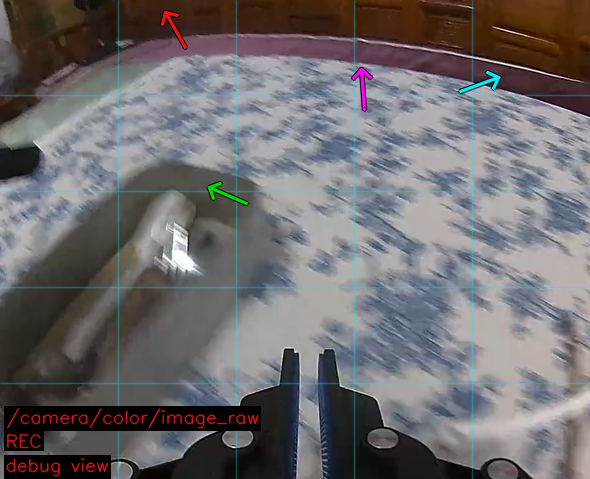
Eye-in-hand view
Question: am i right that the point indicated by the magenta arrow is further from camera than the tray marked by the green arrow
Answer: Yes

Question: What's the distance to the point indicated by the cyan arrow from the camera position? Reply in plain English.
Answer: Relative to the camera, the point indicated by the cyan arrow sits at a depth of 0.814 metres.

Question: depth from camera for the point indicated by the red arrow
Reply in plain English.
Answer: The point indicated by the red arrow lies at roughly 1.441 metres from the camera.

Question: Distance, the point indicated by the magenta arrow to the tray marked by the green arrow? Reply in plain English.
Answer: distance from the point indicated by the magenta arrow to the tray marked by the green arrow is roughly 0.388 metres

